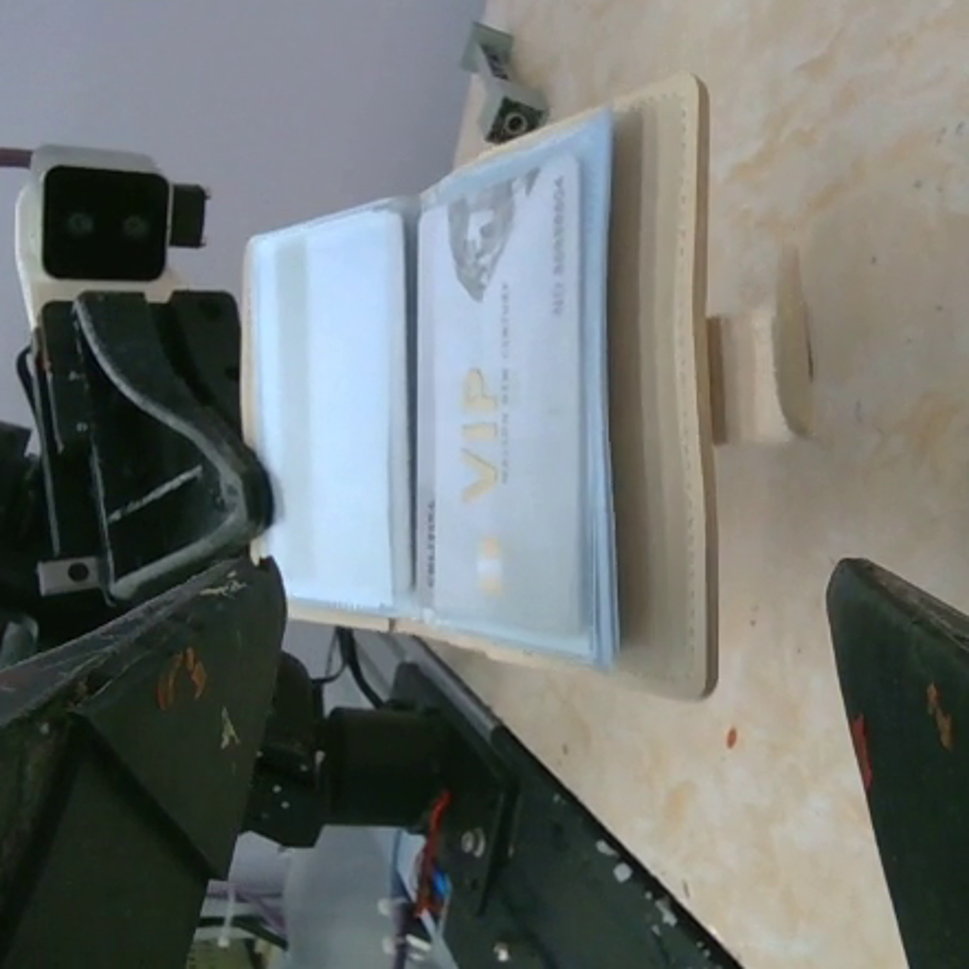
<question>Quick sanity check: is the beige outer cover at (660,409) closer than 5cm to the end effector tips?
a. Yes
b. No</question>
<answer>a.</answer>
